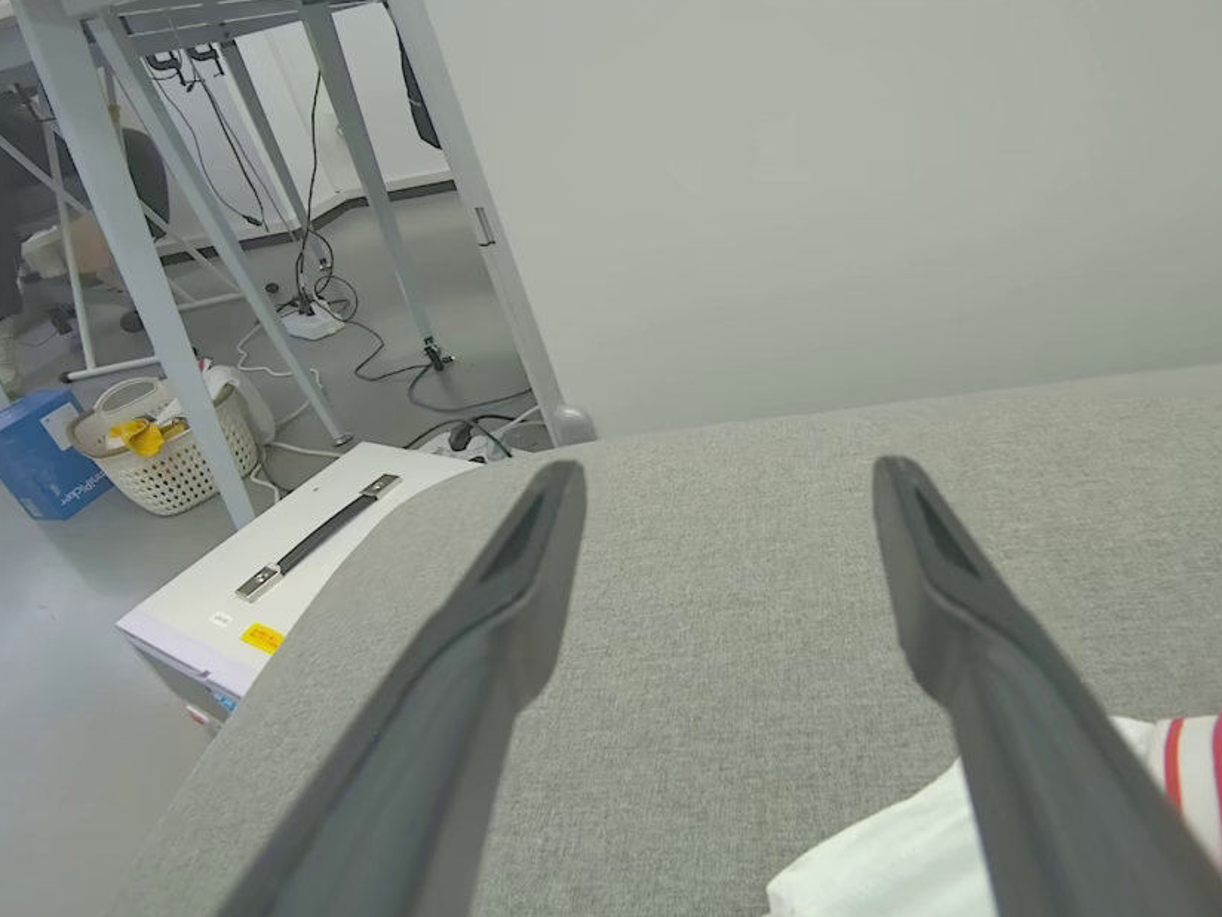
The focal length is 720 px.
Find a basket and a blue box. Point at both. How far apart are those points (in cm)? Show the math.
Basket: pixel (163, 481), depth ≈ 107.1 cm
Blue box: pixel (52, 477), depth ≈ 115.4 cm
Gap across the image ≈ 25.8 cm
Depth gap = 115.4 - 107.1 = 8.3 cm
Straight-line distance = sqrt(gap across the image^2 + depth gap^2) = sqrt(25.8^2 + 8.3^2) = 27.1 cm
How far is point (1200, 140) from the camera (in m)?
0.485
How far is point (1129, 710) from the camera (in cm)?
22.1
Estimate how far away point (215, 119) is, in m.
1.973
